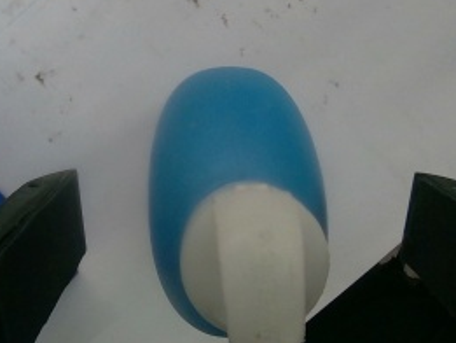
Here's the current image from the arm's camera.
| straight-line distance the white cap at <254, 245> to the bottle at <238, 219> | 0.7 cm |
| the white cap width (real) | 3.1 cm |
